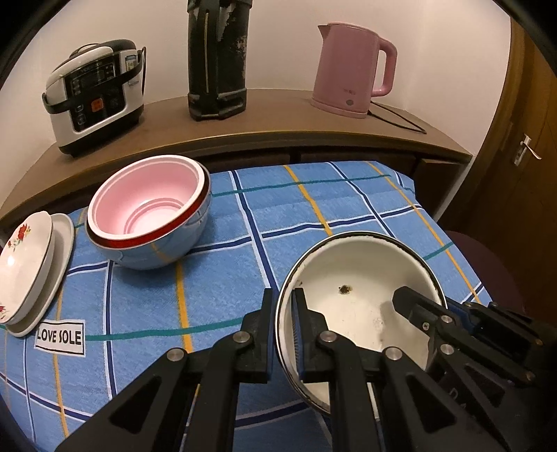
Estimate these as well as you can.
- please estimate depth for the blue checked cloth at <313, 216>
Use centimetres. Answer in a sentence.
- It's 23.6 cm away.
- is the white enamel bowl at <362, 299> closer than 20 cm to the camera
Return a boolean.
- true
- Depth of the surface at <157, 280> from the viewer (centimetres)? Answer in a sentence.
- I'd estimate 16.7 cm.
